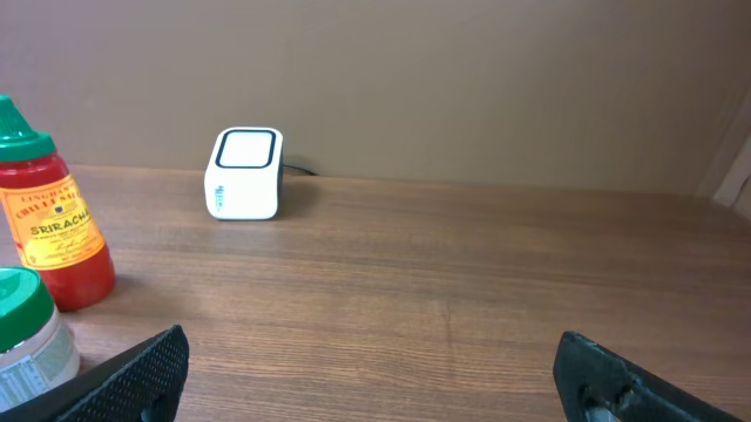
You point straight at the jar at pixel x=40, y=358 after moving 8.5 in to the left and 4.7 in down.
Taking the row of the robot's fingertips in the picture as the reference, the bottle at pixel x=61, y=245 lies above it.
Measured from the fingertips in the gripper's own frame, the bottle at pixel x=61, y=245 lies 10.1 in to the left, 3.3 in down and 7.7 in forward.
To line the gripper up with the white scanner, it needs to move 6.5 in to the left.
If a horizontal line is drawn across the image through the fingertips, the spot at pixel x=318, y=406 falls below it.
